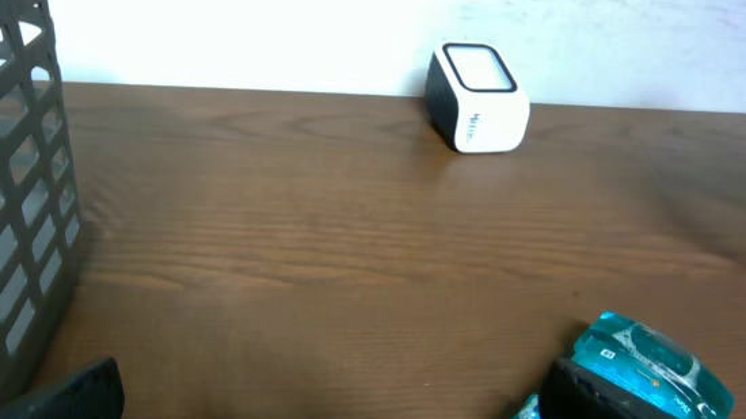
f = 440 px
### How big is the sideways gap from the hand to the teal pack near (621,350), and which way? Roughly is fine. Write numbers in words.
fourteen centimetres to the right

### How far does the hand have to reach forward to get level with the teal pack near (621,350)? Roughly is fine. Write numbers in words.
nine centimetres

